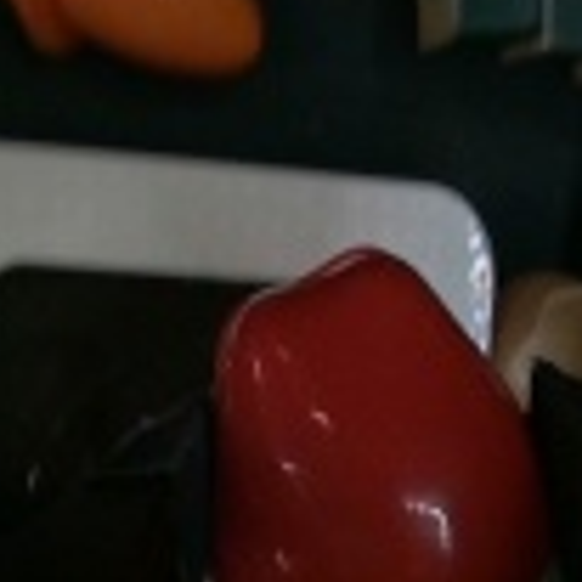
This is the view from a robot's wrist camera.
Camera-to-spot at pixel x=127, y=387 range? Tell me briefly. -> Around 22.6 cm.
What's the distance from my viewpoint to the spot at pixel x=505, y=324? Tell me briefly. -> Estimated at 22.8 cm.
In the actual world, the spot at pixel x=302, y=217 is how far from the spot at pixel x=240, y=257? Tell me briefly. -> Estimated: 1.7 cm.
